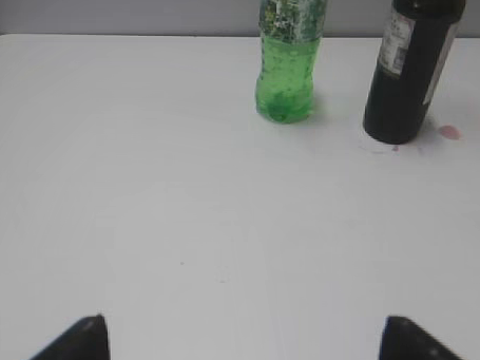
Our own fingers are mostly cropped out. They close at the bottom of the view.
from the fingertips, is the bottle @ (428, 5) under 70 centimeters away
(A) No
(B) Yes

B

